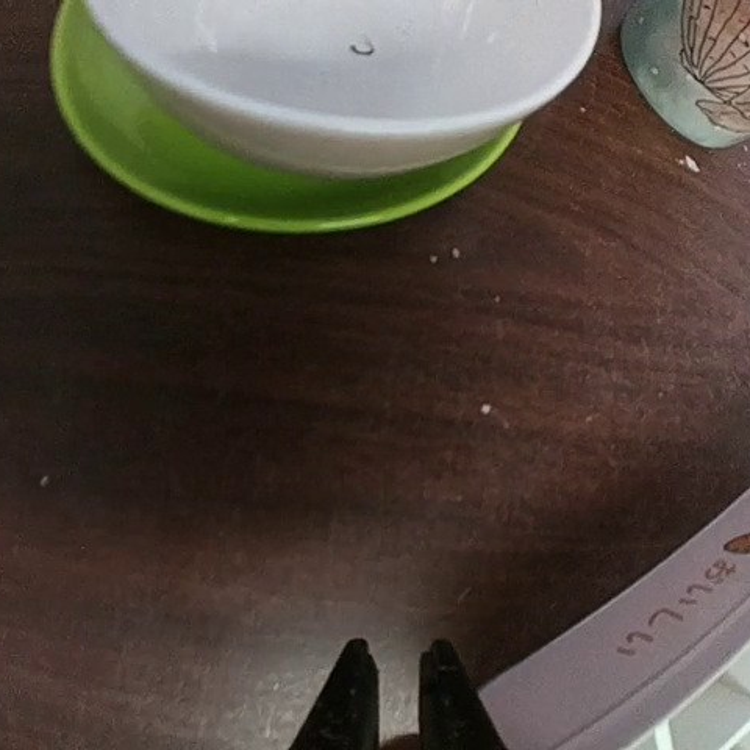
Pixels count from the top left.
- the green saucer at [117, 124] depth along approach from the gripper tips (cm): 7.1
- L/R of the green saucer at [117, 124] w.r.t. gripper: left
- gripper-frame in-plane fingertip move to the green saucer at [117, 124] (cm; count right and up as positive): [-7.6, 10.4]
